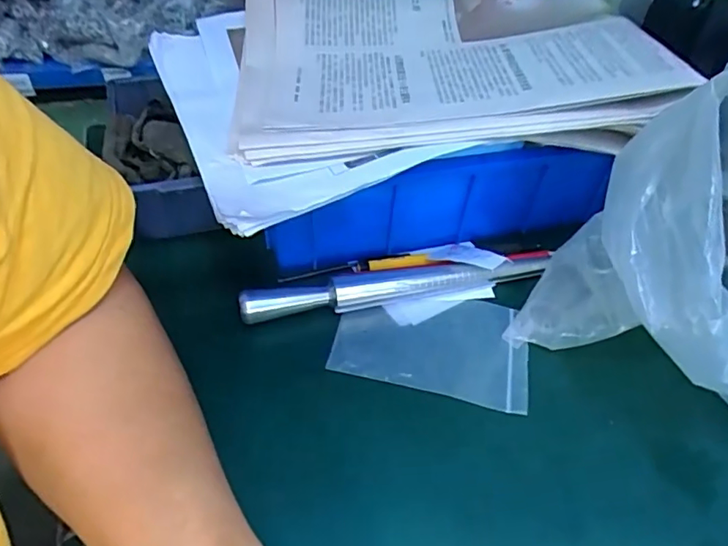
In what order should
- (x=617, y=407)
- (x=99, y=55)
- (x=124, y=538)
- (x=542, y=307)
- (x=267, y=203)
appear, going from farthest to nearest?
(x=99, y=55) > (x=542, y=307) > (x=617, y=407) > (x=267, y=203) > (x=124, y=538)

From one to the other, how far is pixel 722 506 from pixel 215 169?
0.345 m

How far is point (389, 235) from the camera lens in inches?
15.29

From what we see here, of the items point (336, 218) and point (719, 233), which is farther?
point (336, 218)

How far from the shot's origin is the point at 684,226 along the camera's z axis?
0.813ft

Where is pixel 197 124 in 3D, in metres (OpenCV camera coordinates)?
(-0.111, -0.099, 0.362)

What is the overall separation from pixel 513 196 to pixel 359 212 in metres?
0.111

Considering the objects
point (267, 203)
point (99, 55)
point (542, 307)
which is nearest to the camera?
point (267, 203)

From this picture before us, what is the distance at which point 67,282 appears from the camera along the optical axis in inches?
9.44

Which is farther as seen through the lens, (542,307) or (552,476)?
(542,307)

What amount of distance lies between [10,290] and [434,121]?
234 mm

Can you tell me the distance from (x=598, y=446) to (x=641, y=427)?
0.032 m

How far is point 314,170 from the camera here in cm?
31.9

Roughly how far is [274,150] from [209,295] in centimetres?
12.7

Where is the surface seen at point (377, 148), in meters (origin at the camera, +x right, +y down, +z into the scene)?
(0.008, -0.075, 0.326)

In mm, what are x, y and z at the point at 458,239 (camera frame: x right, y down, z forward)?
(72, -25, 414)

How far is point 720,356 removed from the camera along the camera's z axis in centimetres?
24.5

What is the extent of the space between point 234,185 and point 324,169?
0.053 meters

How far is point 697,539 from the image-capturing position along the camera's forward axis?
0.285 meters

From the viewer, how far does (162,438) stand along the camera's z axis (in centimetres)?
24.6

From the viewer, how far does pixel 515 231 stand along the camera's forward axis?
422mm

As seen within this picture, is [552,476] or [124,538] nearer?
[124,538]

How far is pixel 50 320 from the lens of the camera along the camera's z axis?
242mm
